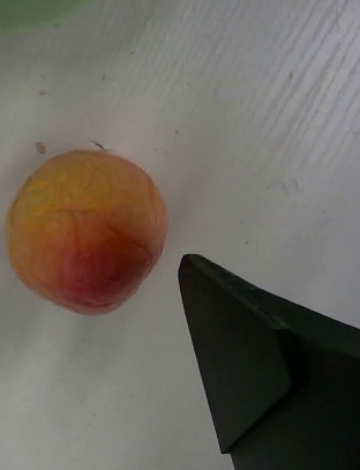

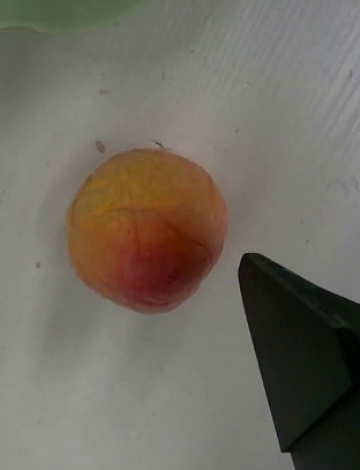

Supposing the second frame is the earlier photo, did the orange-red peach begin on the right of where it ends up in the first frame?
yes
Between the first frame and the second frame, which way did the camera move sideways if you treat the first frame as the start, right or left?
left
